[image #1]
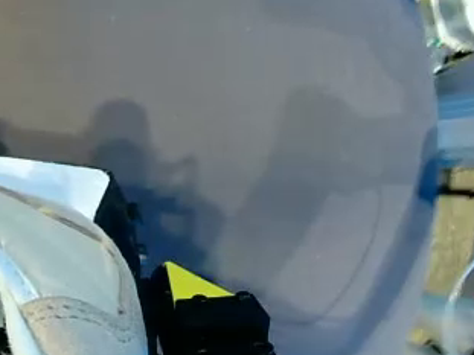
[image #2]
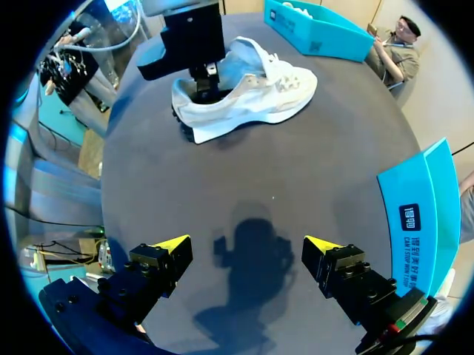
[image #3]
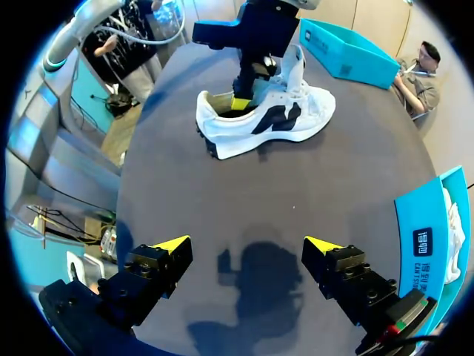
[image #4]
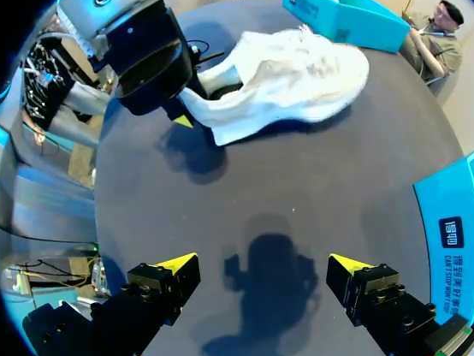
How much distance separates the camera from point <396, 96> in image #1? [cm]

~55.0 cm.

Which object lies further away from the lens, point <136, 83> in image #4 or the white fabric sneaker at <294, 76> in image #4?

The white fabric sneaker at <294, 76> in image #4.

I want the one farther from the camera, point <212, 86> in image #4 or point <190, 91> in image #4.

Point <212, 86> in image #4.

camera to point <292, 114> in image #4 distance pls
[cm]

~24.3 cm.

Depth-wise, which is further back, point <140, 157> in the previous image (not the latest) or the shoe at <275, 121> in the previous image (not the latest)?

Point <140, 157> in the previous image (not the latest).

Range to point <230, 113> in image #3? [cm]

~25.9 cm.

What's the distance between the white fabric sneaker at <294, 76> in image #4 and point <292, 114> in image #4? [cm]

~5.7 cm.

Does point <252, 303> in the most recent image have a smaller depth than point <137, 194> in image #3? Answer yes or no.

Yes.

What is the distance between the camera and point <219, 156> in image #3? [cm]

~28.5 cm.

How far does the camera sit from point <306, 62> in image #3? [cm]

~40.4 cm.

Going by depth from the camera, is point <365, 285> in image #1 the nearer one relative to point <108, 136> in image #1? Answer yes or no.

No.

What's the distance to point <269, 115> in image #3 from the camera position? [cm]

~22.7 cm.

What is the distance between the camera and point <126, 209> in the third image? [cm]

~27.8 cm.

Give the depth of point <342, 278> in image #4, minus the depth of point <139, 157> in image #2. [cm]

-20.2 cm.

